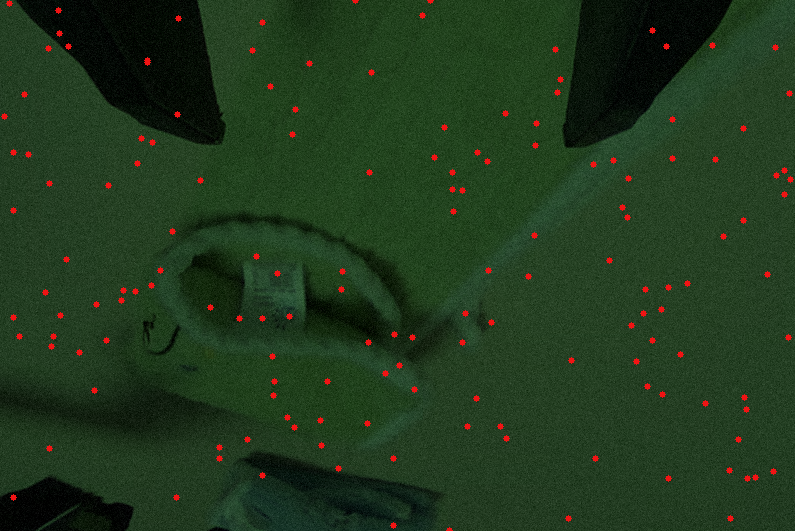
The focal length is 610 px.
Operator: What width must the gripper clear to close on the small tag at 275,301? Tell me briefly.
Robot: Something like 25mm.
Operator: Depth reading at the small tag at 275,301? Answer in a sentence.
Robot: It's roughly 237mm from the lens.
